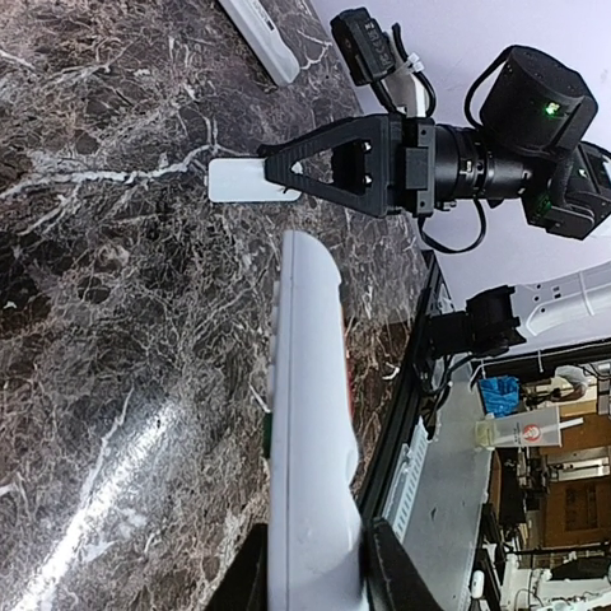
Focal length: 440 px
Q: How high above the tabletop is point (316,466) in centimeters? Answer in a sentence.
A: Measured up from the tabletop, point (316,466) is at 14.8 cm.
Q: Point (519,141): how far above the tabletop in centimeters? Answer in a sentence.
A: Relative to the tabletop, the height of point (519,141) is 20.2 cm.
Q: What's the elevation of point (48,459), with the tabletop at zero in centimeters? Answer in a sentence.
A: Point (48,459) is 0.0 cm above the tabletop.
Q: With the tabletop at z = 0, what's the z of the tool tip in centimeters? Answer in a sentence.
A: The fingertips are 14.0 cm off the tabletop.
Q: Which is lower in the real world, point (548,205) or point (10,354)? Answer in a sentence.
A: Of point (548,205) and point (10,354), point (10,354) is lower.
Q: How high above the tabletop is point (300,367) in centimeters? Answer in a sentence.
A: Measured up from the tabletop, point (300,367) is at 13.9 cm.
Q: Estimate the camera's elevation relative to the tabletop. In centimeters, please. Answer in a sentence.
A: The camera is 19.6 cm above the tabletop.
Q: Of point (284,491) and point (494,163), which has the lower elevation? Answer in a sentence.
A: Of point (284,491) and point (494,163), point (284,491) is lower.
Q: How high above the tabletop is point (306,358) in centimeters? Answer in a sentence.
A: Point (306,358) is 13.9 cm above the tabletop.
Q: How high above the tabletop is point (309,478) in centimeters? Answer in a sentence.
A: Point (309,478) is 14.8 cm above the tabletop.
